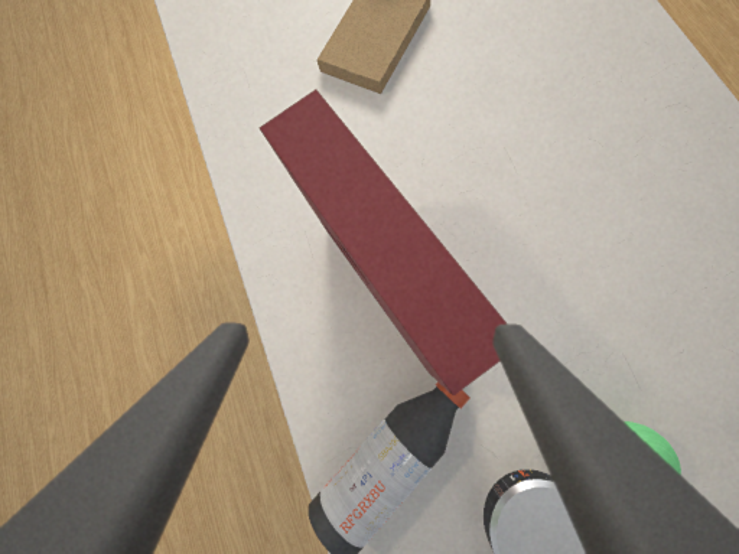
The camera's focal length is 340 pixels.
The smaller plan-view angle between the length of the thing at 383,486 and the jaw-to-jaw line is 47°.
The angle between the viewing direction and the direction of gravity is 14°.
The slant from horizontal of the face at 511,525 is 0°.
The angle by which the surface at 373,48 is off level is 0°.
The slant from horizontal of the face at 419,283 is 0°.
